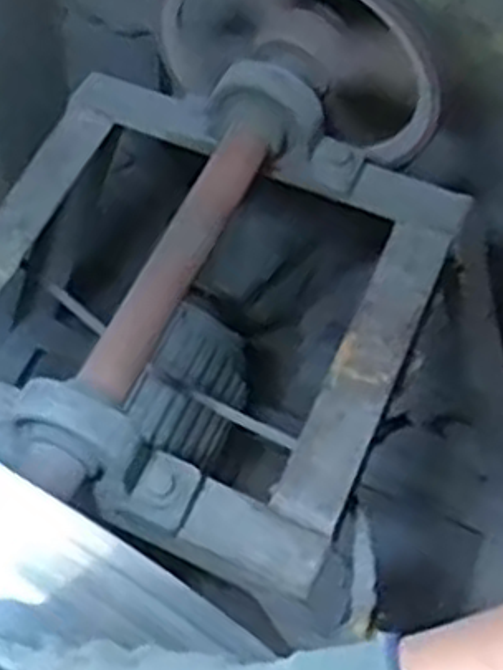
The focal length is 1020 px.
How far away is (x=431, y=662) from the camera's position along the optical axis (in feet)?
1.25

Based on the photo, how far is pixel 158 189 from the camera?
1.35 metres

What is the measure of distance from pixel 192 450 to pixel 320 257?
339 mm

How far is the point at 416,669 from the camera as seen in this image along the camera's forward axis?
0.38 metres

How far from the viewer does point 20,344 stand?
1.29m

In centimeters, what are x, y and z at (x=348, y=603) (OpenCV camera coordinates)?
(6.6, 18.7, 75.9)

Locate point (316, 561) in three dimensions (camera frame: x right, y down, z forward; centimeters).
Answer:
(4.1, 14.8, 70.5)

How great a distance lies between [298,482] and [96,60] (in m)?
0.68

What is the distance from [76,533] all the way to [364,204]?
47.6cm

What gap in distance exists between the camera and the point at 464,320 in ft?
3.28

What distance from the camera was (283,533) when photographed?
71.5cm

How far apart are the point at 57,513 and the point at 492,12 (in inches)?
28.20

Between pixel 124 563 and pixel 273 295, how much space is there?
918 mm

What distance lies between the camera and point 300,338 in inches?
51.58

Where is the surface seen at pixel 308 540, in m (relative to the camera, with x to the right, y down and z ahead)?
(0.036, 0.136, 0.716)

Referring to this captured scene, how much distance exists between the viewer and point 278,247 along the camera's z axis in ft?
4.35

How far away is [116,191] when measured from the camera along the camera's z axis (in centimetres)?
136.5

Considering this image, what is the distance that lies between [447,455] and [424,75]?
1.764 feet
